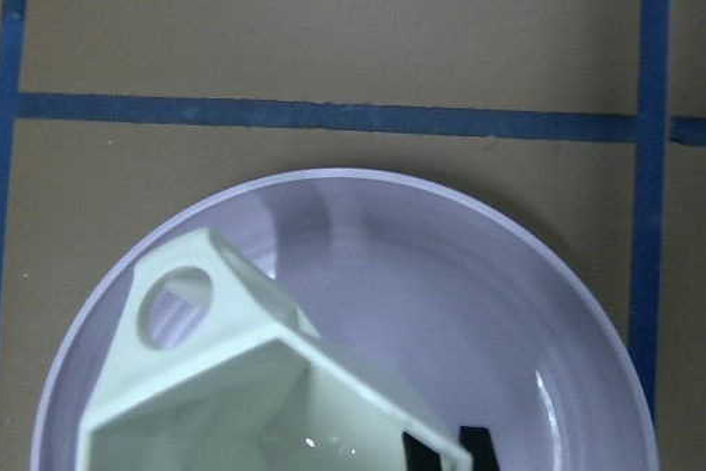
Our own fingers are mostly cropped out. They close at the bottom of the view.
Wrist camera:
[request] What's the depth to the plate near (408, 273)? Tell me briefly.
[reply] The plate near (408, 273) sits 0.223 metres from the camera.
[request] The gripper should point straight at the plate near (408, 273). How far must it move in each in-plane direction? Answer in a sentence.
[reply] To center the plate near (408, 273) on the tool axis, the gripper moves 0.011 metres left and 0.034 metres up.
